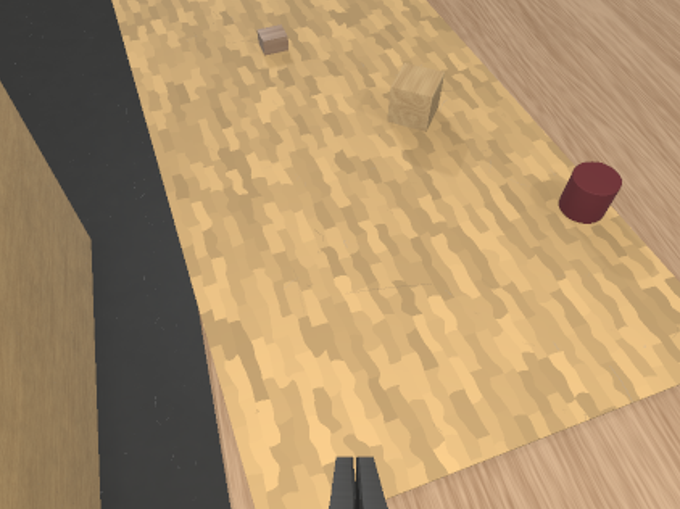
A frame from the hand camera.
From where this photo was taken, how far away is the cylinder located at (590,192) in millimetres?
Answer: about 394 millimeters
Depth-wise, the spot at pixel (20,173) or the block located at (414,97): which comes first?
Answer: the block located at (414,97)
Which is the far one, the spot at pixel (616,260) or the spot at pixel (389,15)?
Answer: the spot at pixel (389,15)
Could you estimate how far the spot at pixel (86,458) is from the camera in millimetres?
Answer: about 933 millimeters
